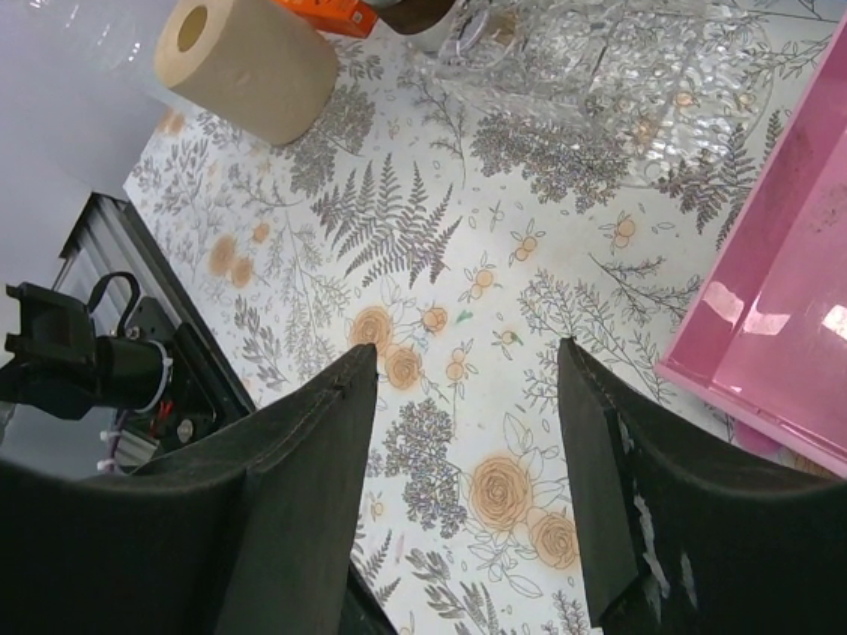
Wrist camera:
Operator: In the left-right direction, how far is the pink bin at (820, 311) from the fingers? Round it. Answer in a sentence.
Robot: The side offset from the fingertips to the pink bin works out to 6 in to the right.
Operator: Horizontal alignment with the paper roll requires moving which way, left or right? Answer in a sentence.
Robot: Relative to my fingers, the paper roll is on my left.
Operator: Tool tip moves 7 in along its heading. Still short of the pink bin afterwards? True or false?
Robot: false
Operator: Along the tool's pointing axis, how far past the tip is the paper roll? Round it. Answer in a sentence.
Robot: Along the tool axis, the paper roll sits beyond the tool tip by 13 in.
